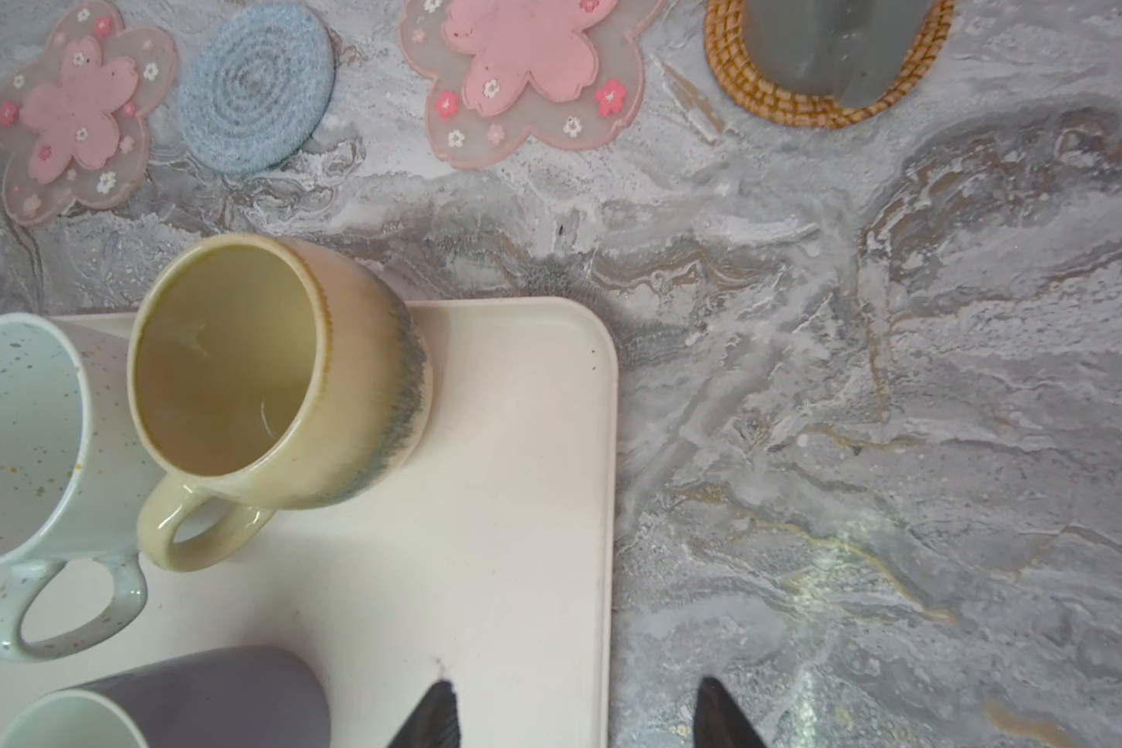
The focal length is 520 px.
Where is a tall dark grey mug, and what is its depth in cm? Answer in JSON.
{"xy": [832, 18], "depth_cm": 19.7}
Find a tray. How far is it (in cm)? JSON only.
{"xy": [457, 586], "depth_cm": 24.4}
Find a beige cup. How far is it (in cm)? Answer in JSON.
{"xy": [278, 362], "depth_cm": 24.0}
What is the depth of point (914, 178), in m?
0.23
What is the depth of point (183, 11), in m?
0.34
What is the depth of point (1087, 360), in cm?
20.3
